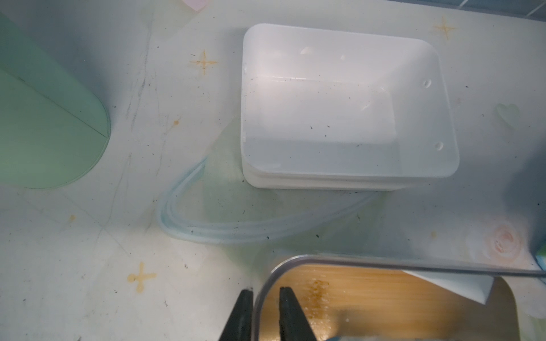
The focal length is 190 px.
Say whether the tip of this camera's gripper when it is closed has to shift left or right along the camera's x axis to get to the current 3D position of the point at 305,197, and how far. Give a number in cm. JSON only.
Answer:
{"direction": "right", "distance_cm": 4.1}

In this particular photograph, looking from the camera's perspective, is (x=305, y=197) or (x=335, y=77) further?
(x=335, y=77)

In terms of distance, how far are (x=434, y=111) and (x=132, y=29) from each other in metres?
0.33

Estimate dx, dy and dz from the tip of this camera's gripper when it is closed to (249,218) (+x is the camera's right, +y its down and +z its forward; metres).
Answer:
(-0.018, -0.017, 0.097)

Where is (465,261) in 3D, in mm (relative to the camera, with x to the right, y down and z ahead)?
(215, 80, 206)

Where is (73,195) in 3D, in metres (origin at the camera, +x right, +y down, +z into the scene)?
(-0.183, 0.011, 0.181)

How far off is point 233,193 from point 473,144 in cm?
30.0

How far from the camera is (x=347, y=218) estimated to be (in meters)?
0.20

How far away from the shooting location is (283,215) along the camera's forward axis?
0.20 m

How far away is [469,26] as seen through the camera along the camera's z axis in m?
0.28

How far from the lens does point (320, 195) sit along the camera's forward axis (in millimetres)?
204

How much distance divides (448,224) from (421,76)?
152mm

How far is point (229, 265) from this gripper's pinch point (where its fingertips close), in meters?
0.10

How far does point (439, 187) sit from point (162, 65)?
1.124ft

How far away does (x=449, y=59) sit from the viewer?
0.861ft

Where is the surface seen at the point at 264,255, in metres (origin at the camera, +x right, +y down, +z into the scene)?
(-0.002, 0.066, 0.187)

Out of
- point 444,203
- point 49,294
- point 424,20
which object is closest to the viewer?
point 49,294

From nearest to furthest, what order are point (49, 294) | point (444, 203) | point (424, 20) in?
point (49, 294) → point (444, 203) → point (424, 20)

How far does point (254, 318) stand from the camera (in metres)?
0.12

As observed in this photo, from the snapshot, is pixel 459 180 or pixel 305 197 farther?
pixel 459 180

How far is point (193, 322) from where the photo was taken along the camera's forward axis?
17.1 cm

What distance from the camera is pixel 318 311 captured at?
132 millimetres

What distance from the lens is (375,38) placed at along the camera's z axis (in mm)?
180

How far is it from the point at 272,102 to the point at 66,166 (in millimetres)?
201

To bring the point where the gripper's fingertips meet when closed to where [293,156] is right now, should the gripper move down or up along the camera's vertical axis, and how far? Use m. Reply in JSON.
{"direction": "up", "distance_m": 0.077}

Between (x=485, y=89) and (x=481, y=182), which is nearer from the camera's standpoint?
(x=481, y=182)

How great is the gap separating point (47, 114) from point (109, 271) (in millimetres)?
127
